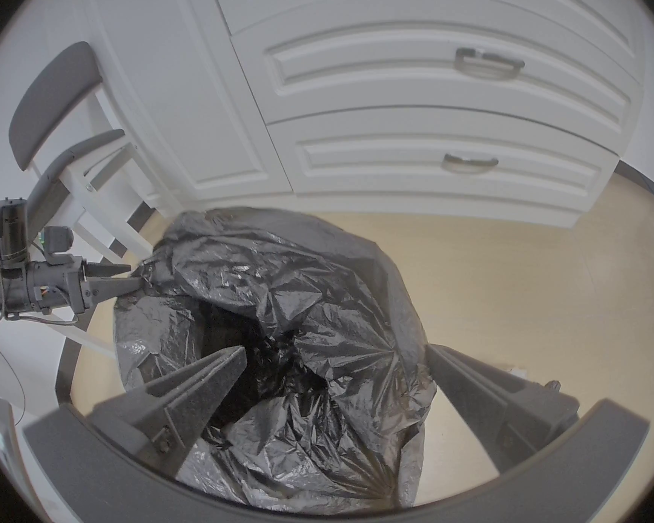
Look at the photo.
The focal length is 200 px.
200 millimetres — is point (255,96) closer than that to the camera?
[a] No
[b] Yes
[a]
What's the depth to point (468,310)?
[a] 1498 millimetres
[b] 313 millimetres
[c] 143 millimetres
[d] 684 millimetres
[b]
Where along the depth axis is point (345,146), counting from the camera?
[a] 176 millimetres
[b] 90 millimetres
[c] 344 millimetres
[c]
